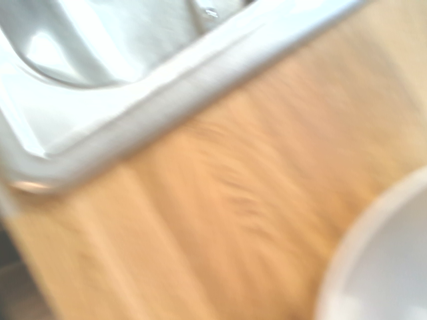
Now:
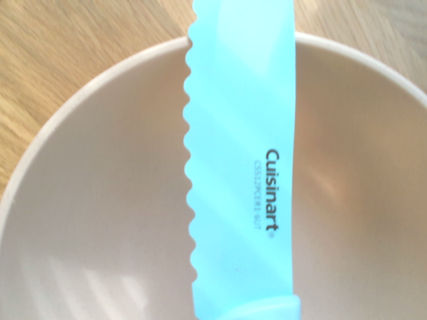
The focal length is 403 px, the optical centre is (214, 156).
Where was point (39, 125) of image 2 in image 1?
[295, 169]
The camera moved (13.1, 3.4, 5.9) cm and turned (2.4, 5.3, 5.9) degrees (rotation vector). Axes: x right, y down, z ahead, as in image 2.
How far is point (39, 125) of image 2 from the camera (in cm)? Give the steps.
In image 1: (295, 169)
Lens distortion: small
With the camera's turn undone = (295, 169) rotated by (-2.4, -5.3, -5.9) degrees = (259, 179)
Shift in x = 259 - 39 = 220 px
Pixels from centre = 259 - 214 = 45 px
Depth = (focal length * move right - pixels from centre * move ahead) / shift = (403 * 13.1 - 45 * 5.9) / 220 = (5279.3 - 265.5) / 220 = 5013.8 / 220 = 22.8 cm
